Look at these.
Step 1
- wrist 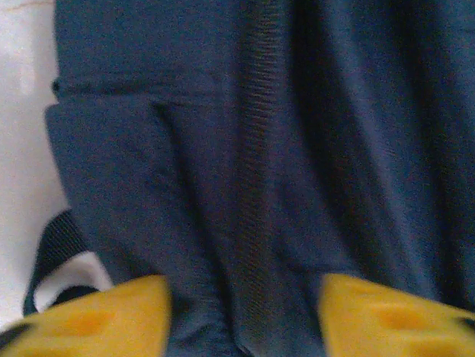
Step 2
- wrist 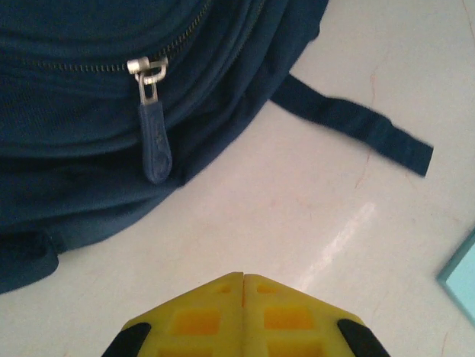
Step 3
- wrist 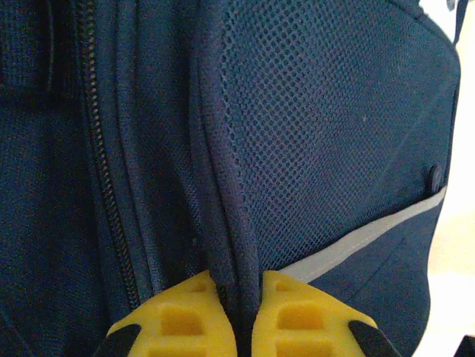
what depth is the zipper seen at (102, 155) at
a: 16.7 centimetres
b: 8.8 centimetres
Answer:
b
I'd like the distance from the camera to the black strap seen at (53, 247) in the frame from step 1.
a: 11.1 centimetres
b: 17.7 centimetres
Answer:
a
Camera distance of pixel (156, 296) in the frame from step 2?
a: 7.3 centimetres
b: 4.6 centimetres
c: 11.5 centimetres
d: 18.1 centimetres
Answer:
d
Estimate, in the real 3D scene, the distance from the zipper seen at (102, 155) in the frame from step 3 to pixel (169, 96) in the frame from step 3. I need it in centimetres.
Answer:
2.7 centimetres.
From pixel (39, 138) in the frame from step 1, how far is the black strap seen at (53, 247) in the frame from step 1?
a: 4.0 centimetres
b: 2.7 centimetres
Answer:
a
